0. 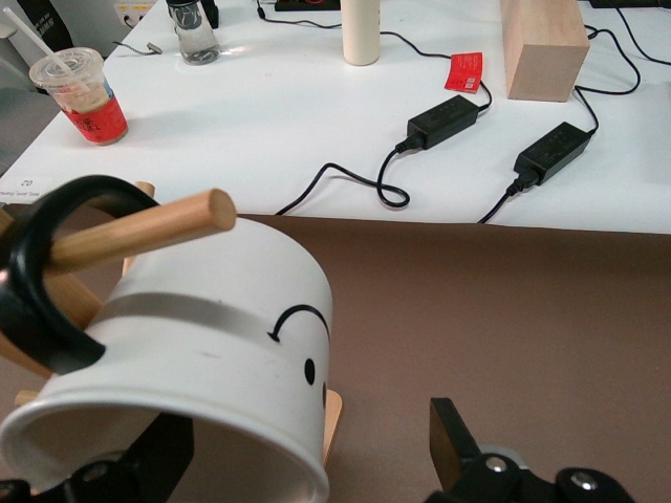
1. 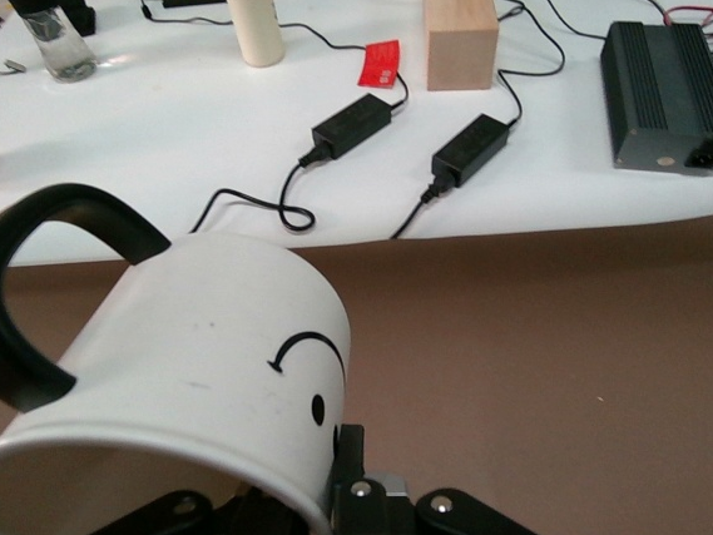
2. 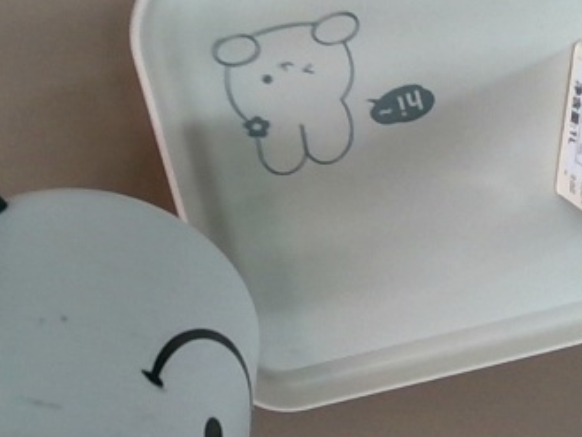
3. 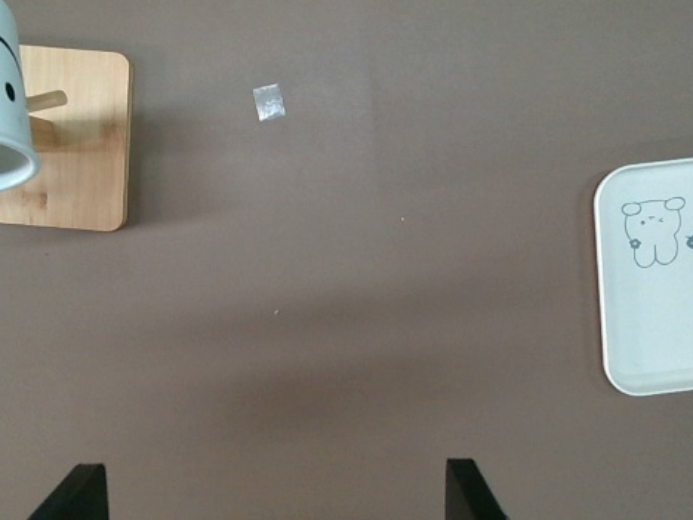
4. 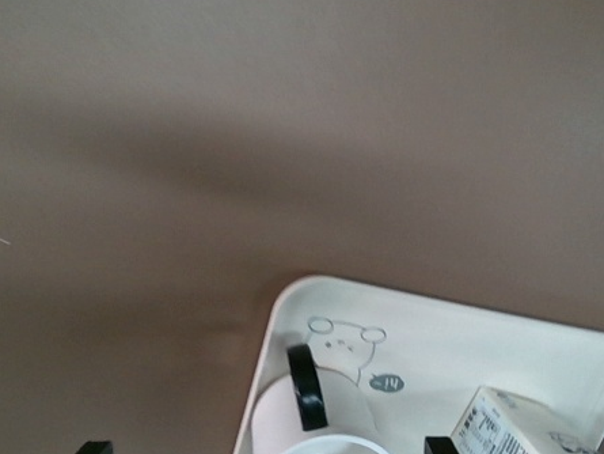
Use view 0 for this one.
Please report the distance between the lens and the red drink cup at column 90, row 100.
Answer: 59.5 centimeters, roughly.
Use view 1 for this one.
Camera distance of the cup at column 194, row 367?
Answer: Looks like 11.6 centimeters.
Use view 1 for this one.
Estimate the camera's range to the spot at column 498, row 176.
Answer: I'd estimate 61.2 centimeters.
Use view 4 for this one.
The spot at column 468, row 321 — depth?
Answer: Somewhere near 39.1 centimeters.
